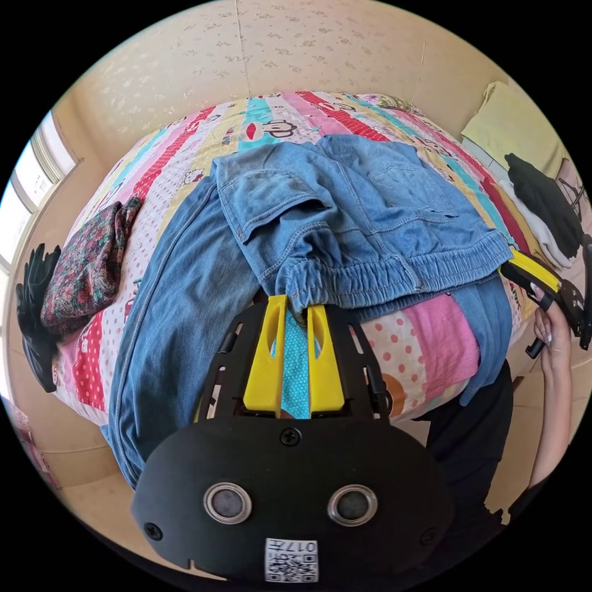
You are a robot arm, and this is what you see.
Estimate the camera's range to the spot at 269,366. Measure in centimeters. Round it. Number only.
8
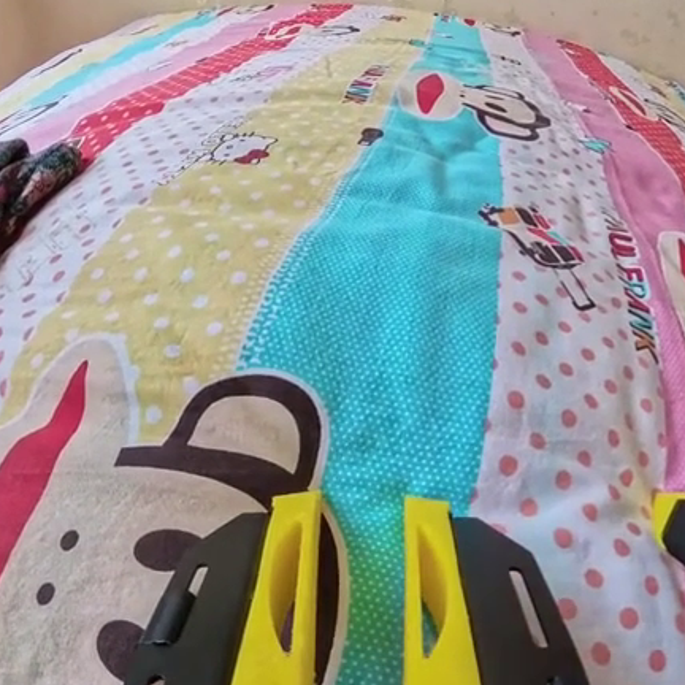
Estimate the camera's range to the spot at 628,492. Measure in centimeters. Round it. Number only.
16
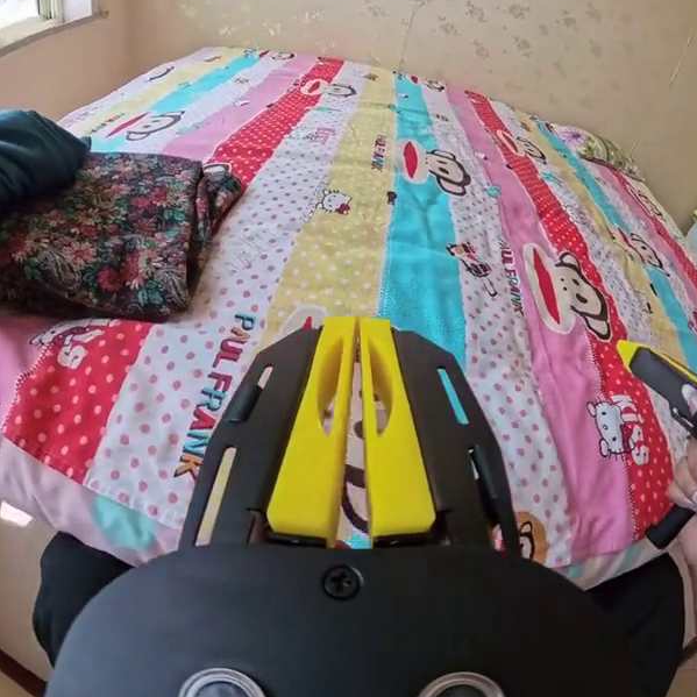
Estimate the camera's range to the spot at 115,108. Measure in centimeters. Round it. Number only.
58
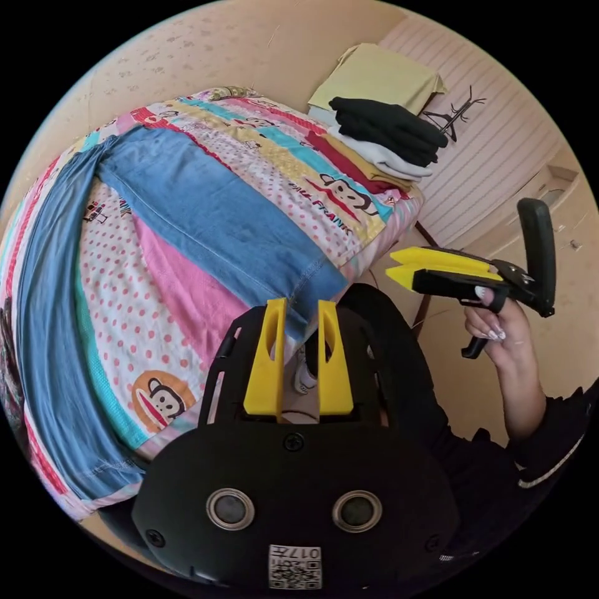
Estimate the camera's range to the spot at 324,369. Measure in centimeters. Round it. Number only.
8
